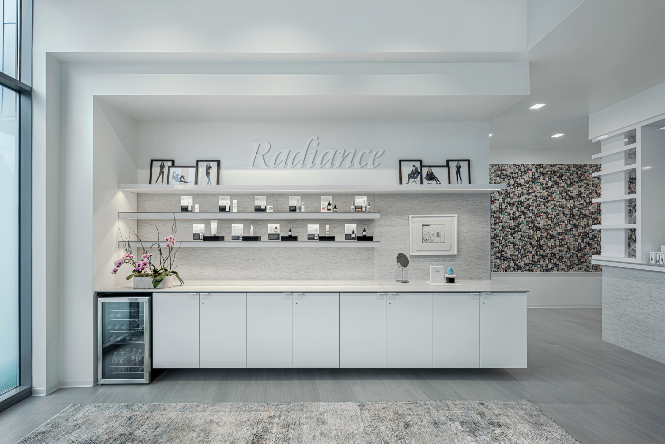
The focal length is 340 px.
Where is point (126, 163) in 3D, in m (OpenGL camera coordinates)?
(-2.34, 0.67, -3.93)

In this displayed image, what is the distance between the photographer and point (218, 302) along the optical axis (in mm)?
3451

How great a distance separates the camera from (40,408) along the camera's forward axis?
2898 mm

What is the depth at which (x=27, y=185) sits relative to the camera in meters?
3.12

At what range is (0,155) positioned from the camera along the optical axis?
293 cm

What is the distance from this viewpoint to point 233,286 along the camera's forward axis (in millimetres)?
3648

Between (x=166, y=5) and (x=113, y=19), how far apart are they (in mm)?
506

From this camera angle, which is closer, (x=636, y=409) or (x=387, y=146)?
(x=636, y=409)

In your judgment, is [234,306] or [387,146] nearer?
[234,306]

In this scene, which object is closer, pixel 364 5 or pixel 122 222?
pixel 364 5

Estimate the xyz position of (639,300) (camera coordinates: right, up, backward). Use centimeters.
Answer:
(374, -96, -420)

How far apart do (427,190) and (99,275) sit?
11.6 ft

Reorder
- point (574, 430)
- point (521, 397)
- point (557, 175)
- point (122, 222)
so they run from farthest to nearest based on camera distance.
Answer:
point (557, 175), point (122, 222), point (521, 397), point (574, 430)

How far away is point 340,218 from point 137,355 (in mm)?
2491

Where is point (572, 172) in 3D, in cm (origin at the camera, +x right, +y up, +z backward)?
(464, 96, -666)

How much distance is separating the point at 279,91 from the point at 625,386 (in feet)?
14.4

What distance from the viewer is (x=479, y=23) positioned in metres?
3.17

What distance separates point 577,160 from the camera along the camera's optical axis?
671 centimetres

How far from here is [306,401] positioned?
3008 mm

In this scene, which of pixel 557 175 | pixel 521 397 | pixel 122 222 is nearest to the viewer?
pixel 521 397

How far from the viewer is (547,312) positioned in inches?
245

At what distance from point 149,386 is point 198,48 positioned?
10.6 ft

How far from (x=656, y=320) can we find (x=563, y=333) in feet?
3.88
